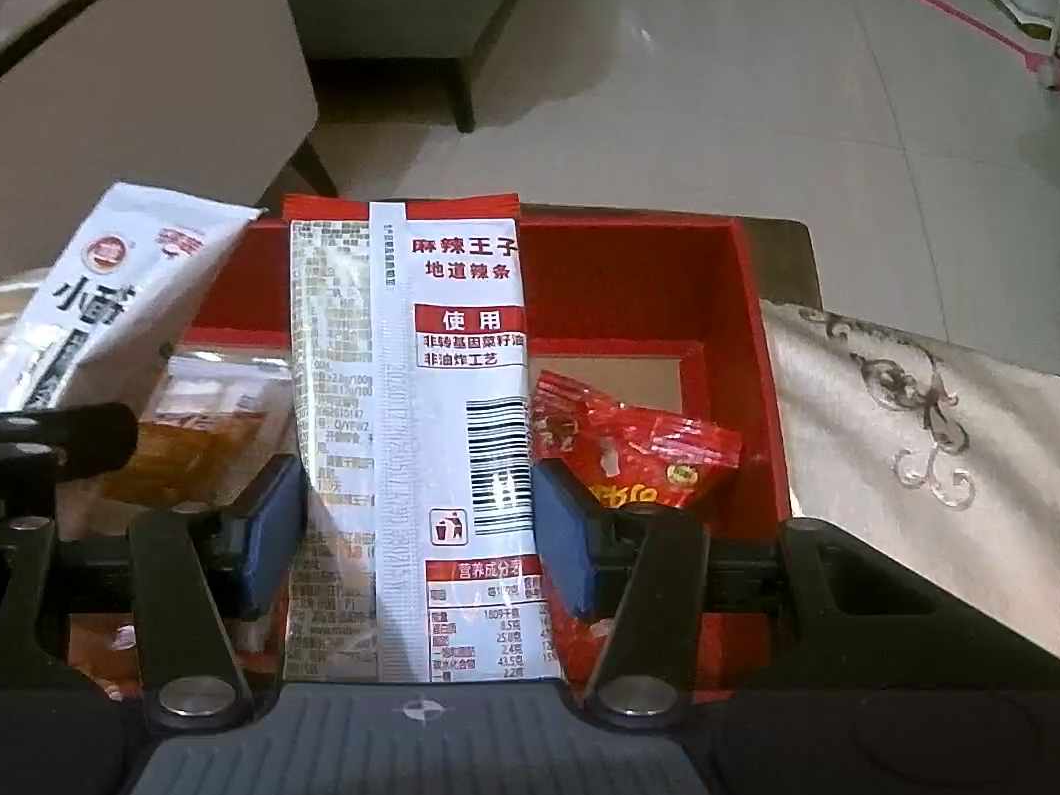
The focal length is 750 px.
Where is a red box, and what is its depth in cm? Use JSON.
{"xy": [610, 282], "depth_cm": 30.1}
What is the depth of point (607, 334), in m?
0.322
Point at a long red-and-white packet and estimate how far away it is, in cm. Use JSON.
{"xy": [415, 576], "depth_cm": 13.8}
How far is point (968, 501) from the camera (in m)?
0.233
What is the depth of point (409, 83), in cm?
107.7
